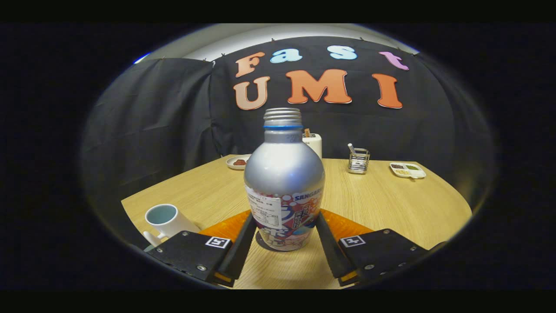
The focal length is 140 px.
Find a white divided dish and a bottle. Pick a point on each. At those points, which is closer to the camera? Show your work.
White divided dish: pixel (232, 166), depth ≈ 66.0 cm
Bottle: pixel (284, 168), depth ≈ 9.4 cm
Compare the depths: 9.4 < 66.0
Closer to the camera: bottle
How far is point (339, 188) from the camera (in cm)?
40.9
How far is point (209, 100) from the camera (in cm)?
99.7
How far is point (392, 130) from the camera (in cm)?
59.8
